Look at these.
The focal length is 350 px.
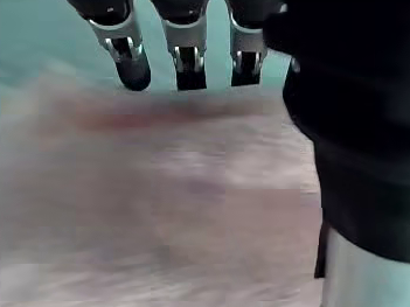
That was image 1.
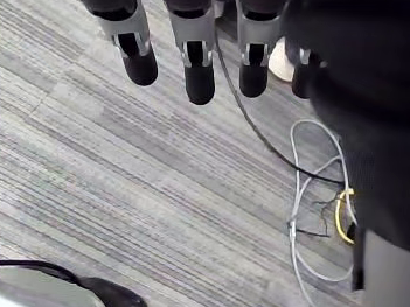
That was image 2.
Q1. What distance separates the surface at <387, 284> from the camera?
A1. 0.066 metres

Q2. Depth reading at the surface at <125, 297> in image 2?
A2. 0.530 metres

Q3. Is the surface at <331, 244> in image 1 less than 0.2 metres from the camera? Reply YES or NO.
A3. YES

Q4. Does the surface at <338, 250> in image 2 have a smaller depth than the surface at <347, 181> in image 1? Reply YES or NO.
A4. NO

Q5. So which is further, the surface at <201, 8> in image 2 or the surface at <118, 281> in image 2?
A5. The surface at <118, 281> in image 2

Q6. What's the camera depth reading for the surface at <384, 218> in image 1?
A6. 0.066 metres

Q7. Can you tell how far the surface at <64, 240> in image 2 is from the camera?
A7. 0.549 metres

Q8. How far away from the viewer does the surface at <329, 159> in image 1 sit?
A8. 0.070 metres

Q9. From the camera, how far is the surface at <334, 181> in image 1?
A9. 0.072 metres

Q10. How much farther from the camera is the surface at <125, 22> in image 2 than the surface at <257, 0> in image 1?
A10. 0.025 metres

